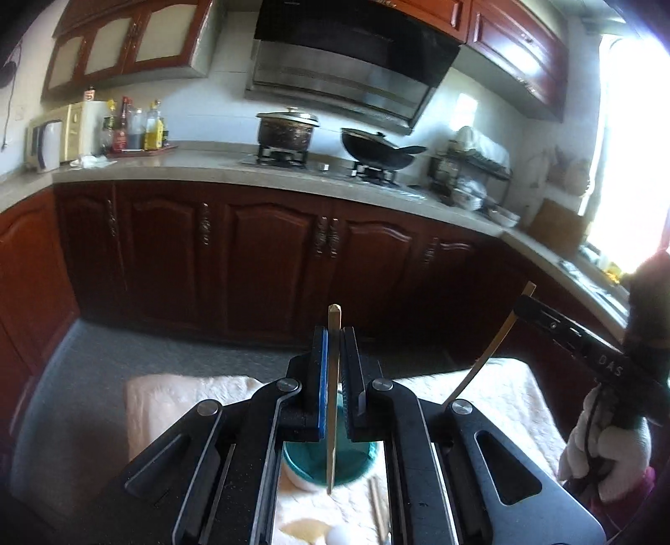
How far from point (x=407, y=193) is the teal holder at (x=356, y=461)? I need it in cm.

90.7 centimetres

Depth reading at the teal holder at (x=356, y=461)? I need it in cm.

25.4 centimetres

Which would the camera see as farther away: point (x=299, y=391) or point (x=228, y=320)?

point (x=228, y=320)

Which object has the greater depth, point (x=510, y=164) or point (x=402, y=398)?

point (x=510, y=164)

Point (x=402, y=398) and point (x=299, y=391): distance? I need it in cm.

3.3 centimetres

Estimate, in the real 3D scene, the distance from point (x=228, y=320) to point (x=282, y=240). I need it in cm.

42.9 centimetres

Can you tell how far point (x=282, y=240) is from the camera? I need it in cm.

86.3 centimetres

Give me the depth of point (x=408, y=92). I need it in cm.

100.3 centimetres

